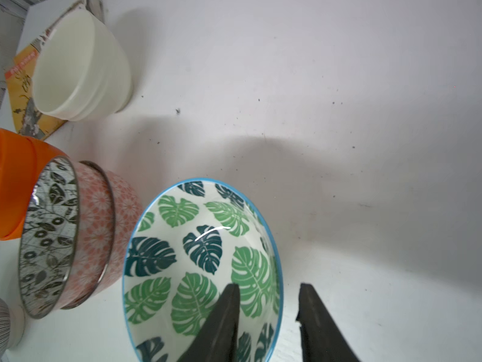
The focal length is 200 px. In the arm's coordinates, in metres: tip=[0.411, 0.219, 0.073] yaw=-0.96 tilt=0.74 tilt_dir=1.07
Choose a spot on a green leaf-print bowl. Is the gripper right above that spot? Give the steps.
Green leaf-print bowl: at (199, 250)
Where the gripper would land: (274, 287)
Gap right in the image ≈ -0.081 m
Gap up in the image ≈ 0.008 m
Image right, in the arm's axes = (cos(yaw), sin(yaw)) = (cos(-0.96), sin(-0.96)) = (0.574, -0.819)
Image up, in the arm's axes = (-sin(yaw), cos(yaw)) = (0.819, 0.574)
Move = gap right × image right + gap up × image up = -0.081 × (0.574, -0.819) + 0.008 × (0.819, 0.574) = (-0.040, 0.071) m
New position = tip + move = (0.411, 0.219) + (-0.040, 0.071) = (0.371, 0.290) m
Length of the move = √((-0.040)² + 0.071²) = 0.081 m
Lined up (within 0.02 m)? 0.081 ≥ 0.02, so no
